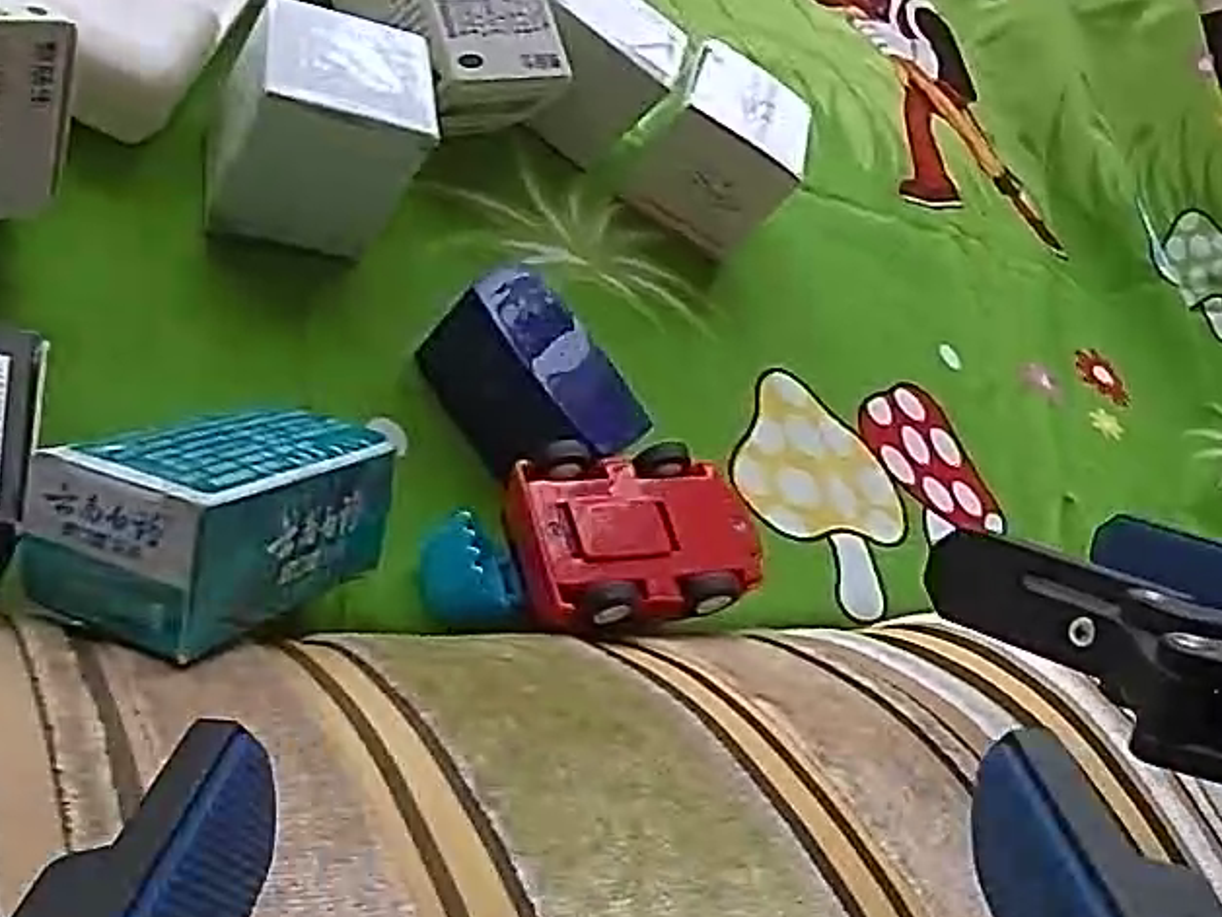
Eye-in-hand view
Is the red toy car's width under 60 mm? -> Yep
Pick the farther one: the red toy car or the teal box. -> The red toy car
